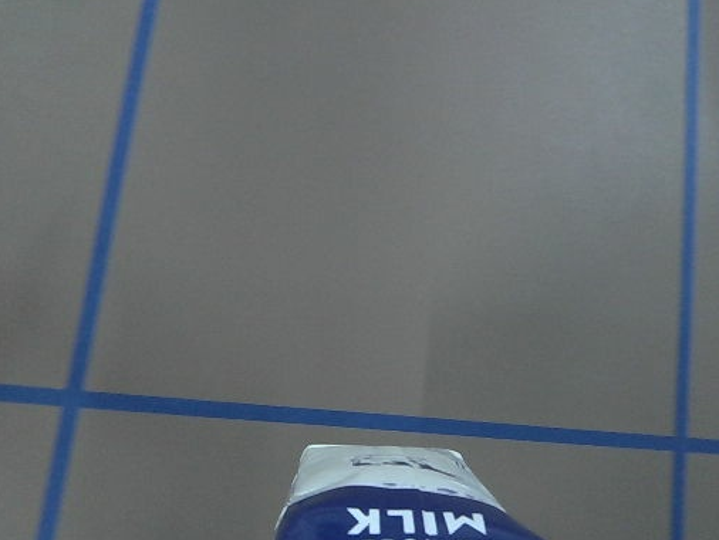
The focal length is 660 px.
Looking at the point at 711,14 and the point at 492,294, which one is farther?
the point at 711,14

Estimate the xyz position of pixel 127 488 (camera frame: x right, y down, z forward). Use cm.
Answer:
(-13.8, 13.0, 39.5)

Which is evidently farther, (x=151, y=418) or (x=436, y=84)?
(x=436, y=84)

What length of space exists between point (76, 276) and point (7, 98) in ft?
0.40

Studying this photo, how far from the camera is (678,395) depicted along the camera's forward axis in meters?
0.46

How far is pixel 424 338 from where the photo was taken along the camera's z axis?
43.6 cm

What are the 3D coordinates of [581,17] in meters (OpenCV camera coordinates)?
(0.167, -0.190, 0.495)

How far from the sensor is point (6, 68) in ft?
1.40

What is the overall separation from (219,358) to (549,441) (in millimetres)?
223

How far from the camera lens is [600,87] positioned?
0.49 meters

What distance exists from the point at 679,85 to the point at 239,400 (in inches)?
15.62

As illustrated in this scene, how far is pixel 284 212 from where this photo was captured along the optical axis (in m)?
0.44

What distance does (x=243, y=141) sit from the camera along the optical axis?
17.39 inches

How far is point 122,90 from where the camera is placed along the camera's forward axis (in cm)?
43.6

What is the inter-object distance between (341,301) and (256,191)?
9.2cm

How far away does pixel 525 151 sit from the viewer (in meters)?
0.47

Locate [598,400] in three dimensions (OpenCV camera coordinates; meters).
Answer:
(0.164, 0.089, 0.446)

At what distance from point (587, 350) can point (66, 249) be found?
13.67 inches

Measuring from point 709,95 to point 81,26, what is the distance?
453mm

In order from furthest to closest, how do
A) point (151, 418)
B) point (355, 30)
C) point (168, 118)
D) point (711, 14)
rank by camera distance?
1. point (711, 14)
2. point (355, 30)
3. point (168, 118)
4. point (151, 418)

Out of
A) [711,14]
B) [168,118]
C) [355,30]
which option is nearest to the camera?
[168,118]

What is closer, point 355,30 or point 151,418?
point 151,418

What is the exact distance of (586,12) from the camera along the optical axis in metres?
0.50
